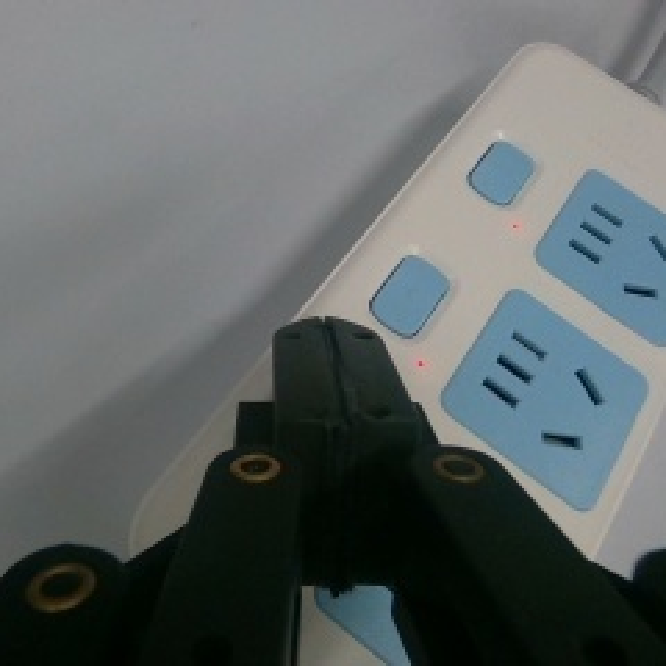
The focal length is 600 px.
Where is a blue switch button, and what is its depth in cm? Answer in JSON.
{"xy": [409, 295], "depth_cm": 12.3}
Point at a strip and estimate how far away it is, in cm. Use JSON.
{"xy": [456, 228], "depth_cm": 13.1}
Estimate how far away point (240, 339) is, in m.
0.147
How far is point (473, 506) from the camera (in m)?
0.065
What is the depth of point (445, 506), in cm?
6.5
